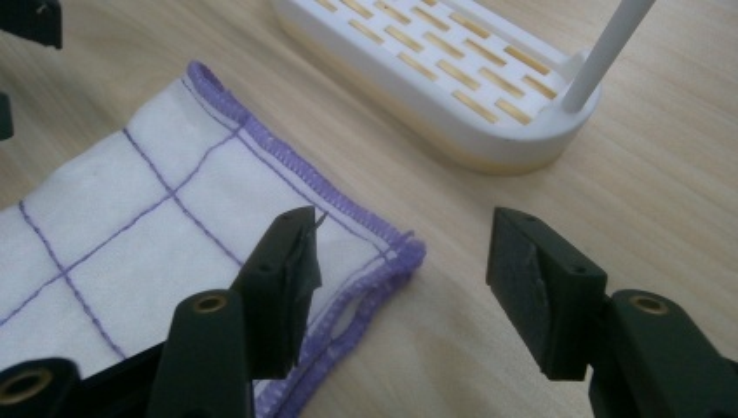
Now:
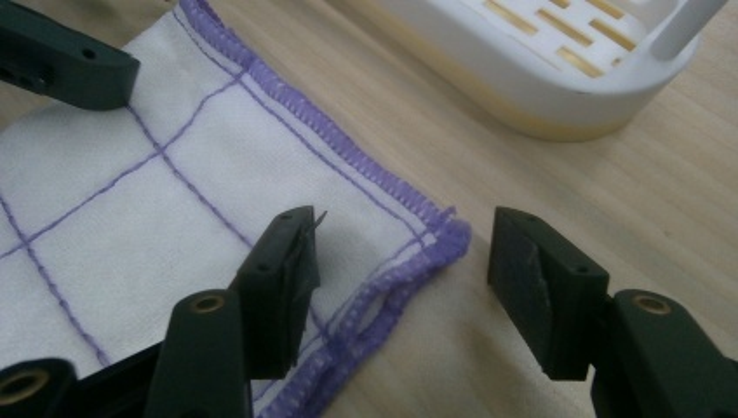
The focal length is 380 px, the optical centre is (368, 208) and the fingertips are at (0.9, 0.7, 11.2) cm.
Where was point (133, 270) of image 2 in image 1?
[152, 292]
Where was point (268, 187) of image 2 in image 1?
[262, 221]
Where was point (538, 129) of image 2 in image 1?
[482, 167]
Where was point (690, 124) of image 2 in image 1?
[606, 158]
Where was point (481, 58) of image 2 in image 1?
[431, 112]
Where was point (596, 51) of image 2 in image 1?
[526, 101]
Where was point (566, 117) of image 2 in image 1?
[501, 157]
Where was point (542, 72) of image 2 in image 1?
[477, 124]
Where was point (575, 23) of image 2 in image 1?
[510, 79]
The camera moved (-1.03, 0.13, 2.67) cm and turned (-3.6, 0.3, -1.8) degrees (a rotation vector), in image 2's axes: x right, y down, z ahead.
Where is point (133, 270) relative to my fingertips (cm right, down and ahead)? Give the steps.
In image 1: (152, 292)
Lens distortion: small
With the camera's turn undone = (152, 292) rotated by (3.6, -0.3, 1.8) degrees = (150, 261)
Parallax in x = 150 - 133 = 17 px
Pixels from centre = 150 - 368 = -218 px
Depth = (focal length * move right - pixels from centre * move ahead) / parallax = (380 * (-1.03) - (-218) * 2.67) / 17 = (-391.4 - (-582.06)) / 17 = 190.66 / 17 = 11.2 cm
Right of the camera = (x - centre x) * depth / focal length = (133 - 368) * 11.2 / 380 = -6.9 cm
Down from the camera = (y - centre y) * depth / focal length = (270 - 208) * 11.2 / 380 = 1.8 cm
From the fingertips = (right, down, depth) - fingertips = (-6.9, 1.8, 11.2) - (0.9, 0.7, 11.2) = (-7.8, 1.1, 0.0) cm
If I closed now, would that point be between the fingertips? no
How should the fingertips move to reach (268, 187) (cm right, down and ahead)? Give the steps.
In image 1: (262, 221)
Lens distortion: small
With the camera's turn undone = (262, 221) rotated by (3.6, -0.3, 1.8) degrees = (260, 194)
Parallax in x = 260 - 268 = -8 px, too small to triangulate
Depth ≈ 12.5 cm
Right of the camera = (x - centre x) * depth / focal length = (268 - 368) * 12.5 / 380 = -3.3 cm
Down from the camera = (y - centre y) * depth / focal length = (187 - 208) * 12.5 / 380 = -0.7 cm
From the fingertips = (right, down, depth) - fingertips = (-3.3, -0.7, 12.5) - (0.9, 0.7, 11.2) = (-4.2, -1.4, 1.3) cm
If I closed now, would that point be between the fingertips? no
